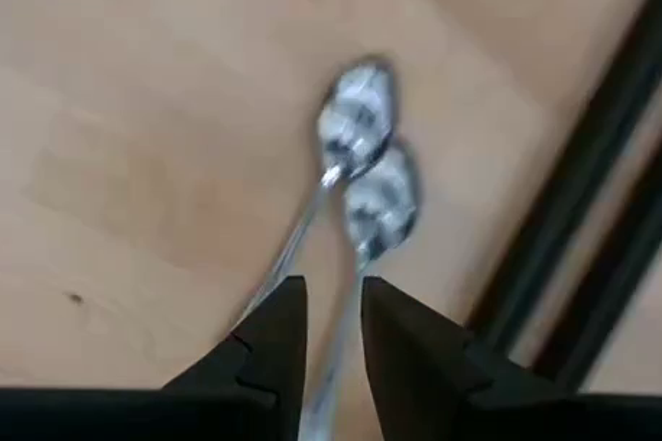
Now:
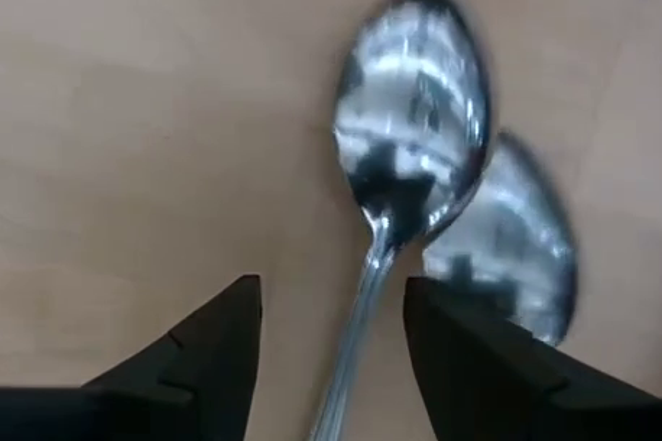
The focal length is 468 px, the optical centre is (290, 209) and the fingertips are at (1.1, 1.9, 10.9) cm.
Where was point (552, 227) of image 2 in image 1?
[410, 197]
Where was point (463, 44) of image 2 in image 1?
[389, 90]
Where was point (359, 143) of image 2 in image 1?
[331, 123]
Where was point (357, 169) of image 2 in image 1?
[329, 135]
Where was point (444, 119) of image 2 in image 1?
[372, 121]
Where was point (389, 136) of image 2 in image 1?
[345, 127]
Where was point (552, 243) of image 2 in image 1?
[408, 205]
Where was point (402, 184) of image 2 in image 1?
[347, 147]
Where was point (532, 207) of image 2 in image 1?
[404, 183]
